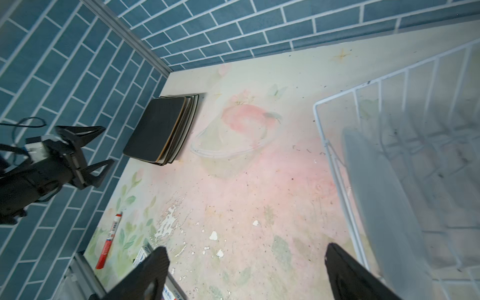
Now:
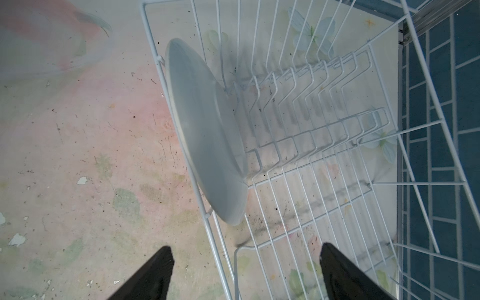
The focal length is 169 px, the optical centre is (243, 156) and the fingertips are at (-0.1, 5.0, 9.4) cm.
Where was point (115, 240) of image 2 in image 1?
[270, 280]
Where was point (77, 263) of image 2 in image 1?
[245, 288]
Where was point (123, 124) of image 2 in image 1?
[284, 184]
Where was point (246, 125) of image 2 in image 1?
[418, 194]
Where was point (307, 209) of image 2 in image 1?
out of view
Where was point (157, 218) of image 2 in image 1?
[305, 275]
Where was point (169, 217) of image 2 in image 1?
[317, 278]
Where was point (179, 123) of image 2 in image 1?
[351, 194]
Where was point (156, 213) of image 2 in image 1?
[304, 269]
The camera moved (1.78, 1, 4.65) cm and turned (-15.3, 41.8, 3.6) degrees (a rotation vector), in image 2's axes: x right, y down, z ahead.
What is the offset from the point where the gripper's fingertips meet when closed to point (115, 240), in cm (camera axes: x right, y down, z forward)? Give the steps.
Same point in image 1: (270, 280)
Lens distortion: small
With the camera's turn undone = (270, 280) rotated by (15.3, -41.8, -3.6) degrees = (147, 234)
Parallax in x = 147 - 115 = 32 px
Pixels from centre = 147 - 243 = -96 px
Depth = (focal length * move right - pixels from centre * move ahead) / parallax = (169 * 1.78 - (-96) * 4.65) / 32 = (300.82 - (-446.4)) / 32 = 747.22 / 32 = 23.4 cm
Right of the camera: about -18.0 cm
Down from the camera: about 10.8 cm
Offset = (right, down, depth) - fingertips = (-18.0, 10.8, 23.4) - (-0.1, 5.0, 9.4) = (-17.9, 5.8, 14.0) cm
Between the fingers? no
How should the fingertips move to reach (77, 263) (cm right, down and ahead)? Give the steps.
Same point in image 1: (245, 288)
Lens distortion: small
With the camera's turn undone = (245, 288) rotated by (15.3, -41.8, -3.6) degrees = (118, 253)
Parallax in x = 118 - 77 = 41 px
Pixels from centre = 118 - 243 = -125 px
Depth = (focal length * move right - pixels from centre * move ahead) / parallax = (169 * 1.78 - (-125) * 4.65) / 41 = (300.82 - (-581.25)) / 41 = 882.07 / 41 = 21.5 cm
Right of the camera: about -21.3 cm
Down from the camera: about 12.7 cm
Offset = (right, down, depth) - fingertips = (-21.3, 12.7, 21.5) - (-0.1, 5.0, 9.4) = (-21.2, 7.7, 12.1) cm
Between the fingers? no
